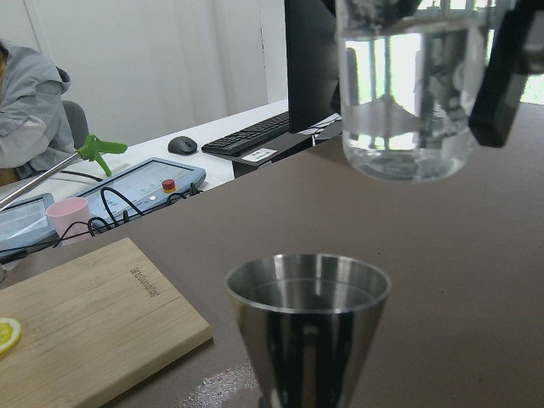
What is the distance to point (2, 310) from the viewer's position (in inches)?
17.98

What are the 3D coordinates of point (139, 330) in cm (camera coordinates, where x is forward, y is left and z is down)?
(41.1, 13.8, 12.9)

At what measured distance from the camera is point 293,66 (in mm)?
816

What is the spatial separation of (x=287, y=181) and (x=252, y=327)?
1.933 ft

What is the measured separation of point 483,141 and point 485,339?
1.006 ft

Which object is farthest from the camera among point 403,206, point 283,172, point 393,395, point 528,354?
point 283,172

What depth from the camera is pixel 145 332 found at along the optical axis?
408 mm

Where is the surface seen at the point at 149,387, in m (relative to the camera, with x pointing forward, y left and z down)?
(0.368, 0.115, 0.169)

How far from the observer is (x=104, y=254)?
0.54 meters

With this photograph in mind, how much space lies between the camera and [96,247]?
1.932 ft

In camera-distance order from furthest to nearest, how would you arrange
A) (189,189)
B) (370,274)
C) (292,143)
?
1. (292,143)
2. (189,189)
3. (370,274)

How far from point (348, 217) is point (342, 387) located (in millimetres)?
460

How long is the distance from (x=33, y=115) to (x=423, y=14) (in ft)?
3.97

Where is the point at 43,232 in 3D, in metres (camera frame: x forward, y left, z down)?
(0.792, 0.459, 0.052)

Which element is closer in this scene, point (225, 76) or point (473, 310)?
point (473, 310)

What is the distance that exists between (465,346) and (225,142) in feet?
3.13

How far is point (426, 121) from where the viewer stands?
0.472 feet

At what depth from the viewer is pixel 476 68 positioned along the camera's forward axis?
140mm

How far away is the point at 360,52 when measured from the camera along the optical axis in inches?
5.78

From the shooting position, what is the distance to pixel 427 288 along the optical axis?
45.2 cm

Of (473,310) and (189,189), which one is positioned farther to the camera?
(189,189)

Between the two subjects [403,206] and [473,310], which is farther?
[403,206]

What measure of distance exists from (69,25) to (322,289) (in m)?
2.50
